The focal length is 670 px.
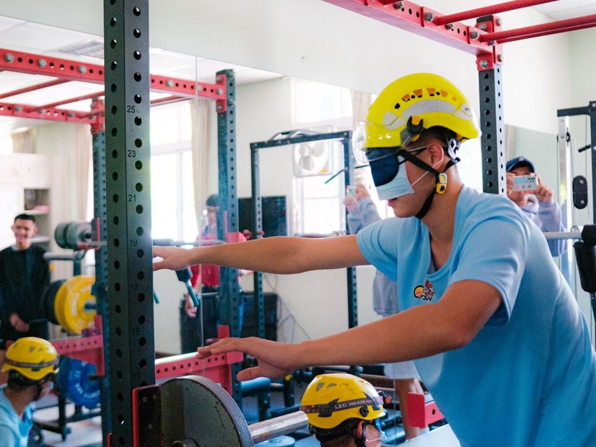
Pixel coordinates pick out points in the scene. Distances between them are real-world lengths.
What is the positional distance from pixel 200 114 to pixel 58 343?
1753 mm

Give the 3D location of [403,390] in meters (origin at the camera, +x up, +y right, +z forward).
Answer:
(-1.07, 0.67, 4.23)

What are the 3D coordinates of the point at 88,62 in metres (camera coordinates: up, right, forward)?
(0.80, -1.04, 3.44)

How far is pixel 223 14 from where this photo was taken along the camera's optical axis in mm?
3514

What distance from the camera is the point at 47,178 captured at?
4.43m

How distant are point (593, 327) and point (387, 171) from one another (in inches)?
229

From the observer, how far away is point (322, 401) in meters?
2.00

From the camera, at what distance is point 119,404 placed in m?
1.41

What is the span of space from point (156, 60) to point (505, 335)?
2603 mm

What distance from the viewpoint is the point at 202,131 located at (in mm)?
3747

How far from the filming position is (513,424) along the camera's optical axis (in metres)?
1.31

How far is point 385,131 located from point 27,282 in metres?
4.07

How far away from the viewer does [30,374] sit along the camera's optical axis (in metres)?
3.09

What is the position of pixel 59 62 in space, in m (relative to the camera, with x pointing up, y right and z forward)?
(0.77, -1.14, 3.32)

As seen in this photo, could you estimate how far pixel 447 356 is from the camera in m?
1.36

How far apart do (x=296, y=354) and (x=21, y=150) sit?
11.9 feet

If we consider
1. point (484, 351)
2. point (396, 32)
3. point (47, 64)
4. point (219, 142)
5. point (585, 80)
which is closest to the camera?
point (484, 351)

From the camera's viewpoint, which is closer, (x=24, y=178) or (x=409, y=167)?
(x=409, y=167)

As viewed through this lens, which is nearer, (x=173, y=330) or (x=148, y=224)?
(x=148, y=224)

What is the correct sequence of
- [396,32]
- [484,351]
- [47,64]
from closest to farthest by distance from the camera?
[484,351]
[47,64]
[396,32]

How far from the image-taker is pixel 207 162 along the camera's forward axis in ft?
12.2

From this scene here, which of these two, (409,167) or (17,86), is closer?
(409,167)

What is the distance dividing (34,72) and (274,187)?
190cm
